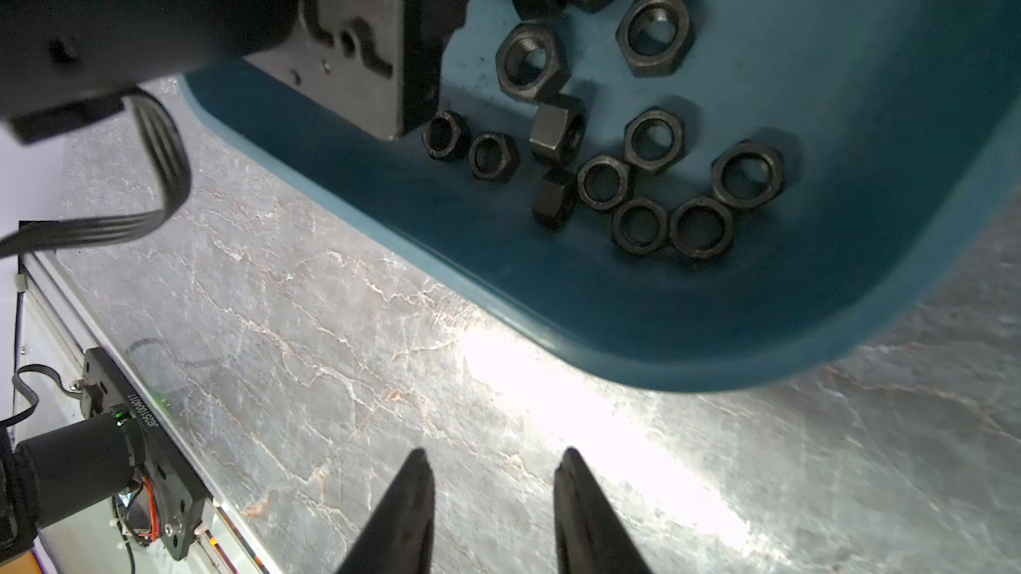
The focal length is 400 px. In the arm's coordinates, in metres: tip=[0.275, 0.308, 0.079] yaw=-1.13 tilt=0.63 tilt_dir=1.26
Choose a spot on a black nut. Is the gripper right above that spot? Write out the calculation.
Black nut: pixel (528, 81)
Where the gripper would land: (569, 383)
Offset right in the image ≈ -0.015 m
Offset up in the image ≈ 0.107 m
Image right, in the arm's axes = (cos(yaw), sin(yaw)) = (cos(-1.13), sin(-1.13)) = (0.427, -0.904)
Image up, in the arm's axes = (-sin(yaw), cos(yaw)) = (0.904, 0.427)
Move = offset right × image right + offset up × image up = -0.015 × (0.427, -0.904) + 0.107 × (0.904, 0.427) = (0.090, 0.059) m
New position = tip + move = (0.275, 0.308) + (0.090, 0.059) = (0.365, 0.367) m
Distance to move = √(0.090² + 0.059²) = 0.108 m
Lined up (within 0.02 m)? 0.108 ≥ 0.02, so no
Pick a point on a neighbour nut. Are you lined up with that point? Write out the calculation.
Neighbour nut: pixel (559, 118)
Where the gripper would land: (569, 383)
Offset right in the image ≈ 0.002 m
Offset up in the image ≈ 0.090 m
Image right, in the arm's axes = (cos(yaw), sin(yaw)) = (cos(-1.13), sin(-1.13)) = (0.427, -0.904)
Image up, in the arm's axes = (-sin(yaw), cos(yaw)) = (0.904, 0.427)
Move = offset right × image right + offset up × image up = 0.002 × (0.427, -0.904) + 0.090 × (0.904, 0.427) = (0.082, 0.037) m
New position = tip + move = (0.275, 0.308) + (0.082, 0.037) = (0.357, 0.345) m
Distance to move = √(0.082² + 0.037²) = 0.090 m
Lined up (within 0.02 m)? 0.090 ≥ 0.02, so no
